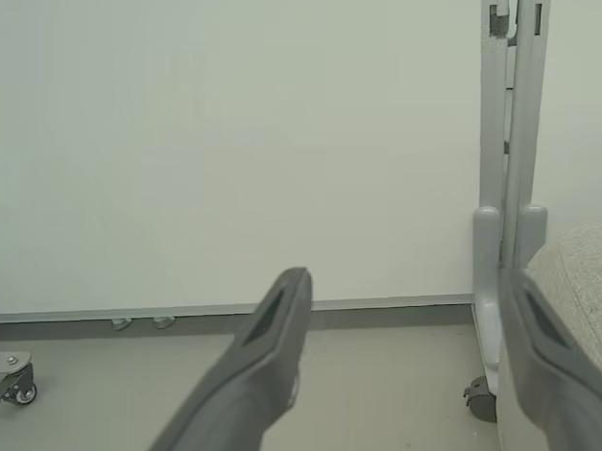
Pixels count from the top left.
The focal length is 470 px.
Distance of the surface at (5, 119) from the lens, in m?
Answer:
0.75 m
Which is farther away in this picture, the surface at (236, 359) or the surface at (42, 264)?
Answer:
the surface at (42, 264)
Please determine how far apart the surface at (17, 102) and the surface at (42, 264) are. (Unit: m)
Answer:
0.28 m
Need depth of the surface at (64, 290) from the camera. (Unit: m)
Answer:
0.89 m
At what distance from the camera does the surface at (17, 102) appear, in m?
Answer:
0.73 m
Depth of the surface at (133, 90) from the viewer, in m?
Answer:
0.69 m
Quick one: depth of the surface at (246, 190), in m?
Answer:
0.73 m
